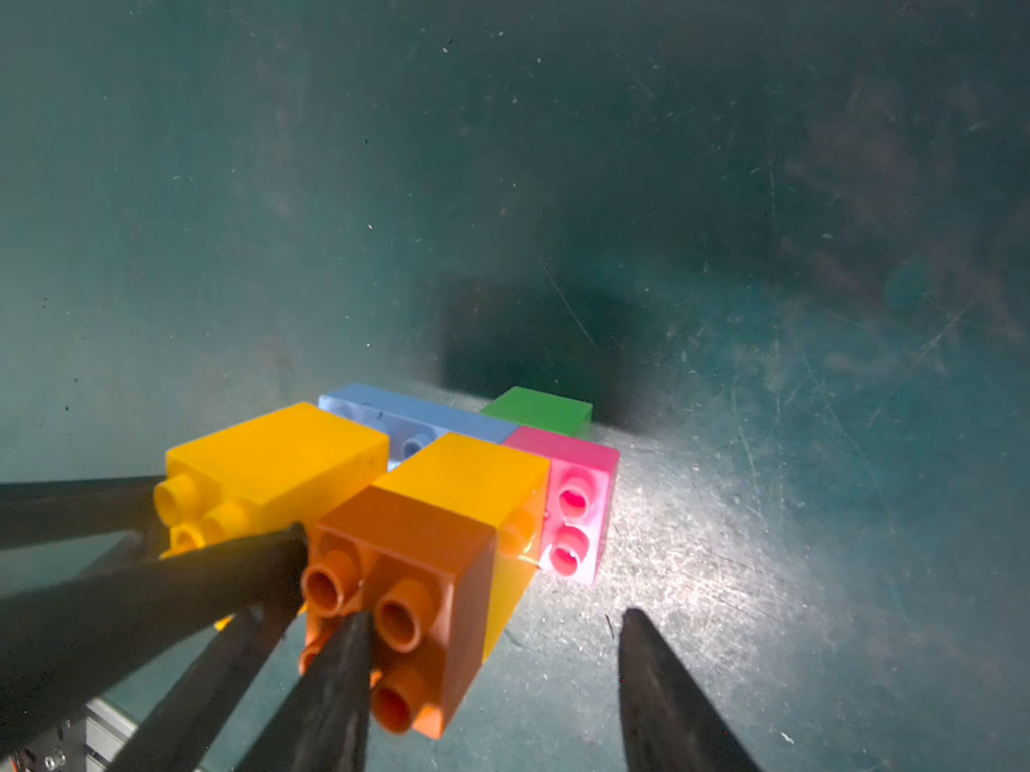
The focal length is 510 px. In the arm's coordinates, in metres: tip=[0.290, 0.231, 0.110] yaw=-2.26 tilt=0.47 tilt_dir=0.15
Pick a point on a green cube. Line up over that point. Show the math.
Green cube: at (524, 406)
Spot straight below the gripper: (482, 646)
Error right in the picture: about -0.015 m, after correcting for the viewing angle (in raw pixels, the point is right of the landing spot)
Error up in the picture: about 0.023 m
Picture right, in the arm's axes = (cos(yaw), sin(yaw)) = (cos(-2.26), sin(-2.26)) = (-0.636, -0.772)
Picture up, in the arm's axes = (-sin(yaw), cos(yaw)) = (0.772, -0.636)
Move = error right * picture right + error up * picture up = -0.015 * (-0.636, -0.772) + 0.023 * (0.772, -0.636) = (0.027, -0.003) m
Goal = tip + move = (0.290, 0.231) + (0.027, -0.003) = (0.317, 0.228) m
Distance to move = sqrt(0.027^2 + (-0.003)^2) = 0.027 m
Lined up already (within 0.02 m)? 0.027 >= 0.02, so no
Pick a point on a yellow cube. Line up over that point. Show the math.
Yellow cube: at (255, 479)
Spot straight below the gripper: (482, 646)
Error right in the picture: about -0.046 m
Error up in the picture: about 0.026 m
Picture right, in the arm's axes = (cos(yaw), sin(yaw)) = (cos(-2.26), sin(-2.26)) = (-0.636, -0.772)
Picture up, in the arm's axes = (-sin(yaw), cos(yaw)) = (0.772, -0.636)
Move = error right * picture right + error up * picture up = -0.046 * (-0.636, -0.772) + 0.026 * (0.772, -0.636) = (0.049, 0.019) m
Goal = tip + move = (0.290, 0.231) + (0.049, 0.019) = (0.339, 0.250) m
Distance to move = sqrt(0.049^2 + 0.019^2) = 0.053 m
Lined up already (within 0.02 m)? 0.053 >= 0.02, so no
